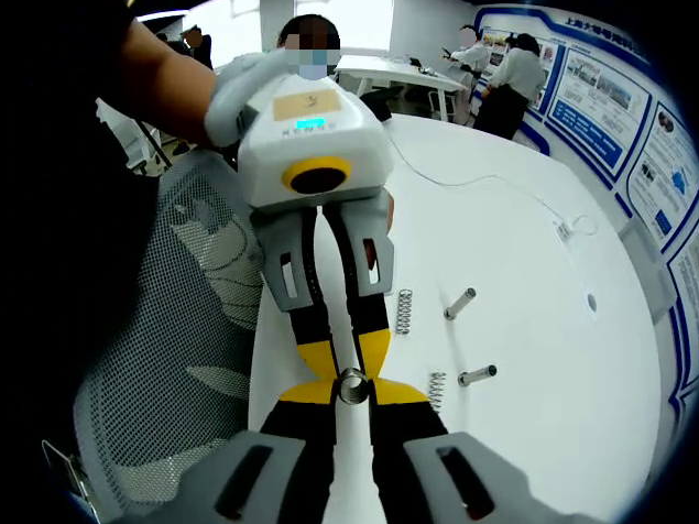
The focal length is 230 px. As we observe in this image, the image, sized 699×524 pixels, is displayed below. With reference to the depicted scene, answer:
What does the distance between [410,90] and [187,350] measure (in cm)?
277.5

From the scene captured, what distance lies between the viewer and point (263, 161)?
2.90 inches

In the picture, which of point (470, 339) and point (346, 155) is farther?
point (470, 339)

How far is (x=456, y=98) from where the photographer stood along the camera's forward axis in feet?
5.835

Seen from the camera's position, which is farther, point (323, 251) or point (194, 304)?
point (323, 251)

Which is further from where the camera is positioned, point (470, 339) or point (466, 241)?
point (466, 241)

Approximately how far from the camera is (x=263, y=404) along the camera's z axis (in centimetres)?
19.4

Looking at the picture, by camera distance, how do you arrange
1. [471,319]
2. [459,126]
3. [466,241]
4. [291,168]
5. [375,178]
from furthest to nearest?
[459,126] > [466,241] > [471,319] > [375,178] > [291,168]

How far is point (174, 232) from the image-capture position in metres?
0.190

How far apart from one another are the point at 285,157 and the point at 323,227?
0.260 meters

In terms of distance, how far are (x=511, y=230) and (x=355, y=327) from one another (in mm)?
379

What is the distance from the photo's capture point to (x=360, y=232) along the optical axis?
0.135m

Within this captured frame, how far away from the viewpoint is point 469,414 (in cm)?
18.8

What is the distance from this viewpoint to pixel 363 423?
0.189 metres

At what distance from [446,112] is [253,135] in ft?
7.463

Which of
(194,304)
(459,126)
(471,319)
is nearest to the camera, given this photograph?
(194,304)

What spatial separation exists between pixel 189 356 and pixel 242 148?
0.682 feet

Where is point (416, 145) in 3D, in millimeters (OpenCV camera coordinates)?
(164, -289, 508)

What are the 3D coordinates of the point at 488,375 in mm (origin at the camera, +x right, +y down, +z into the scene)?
(127, 104, 167)

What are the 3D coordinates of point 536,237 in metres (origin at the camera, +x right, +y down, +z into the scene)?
(0.371, -0.053, 0.351)

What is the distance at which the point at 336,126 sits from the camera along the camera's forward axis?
2.79 inches

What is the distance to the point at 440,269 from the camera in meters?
0.297

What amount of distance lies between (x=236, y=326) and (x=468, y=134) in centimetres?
80.7
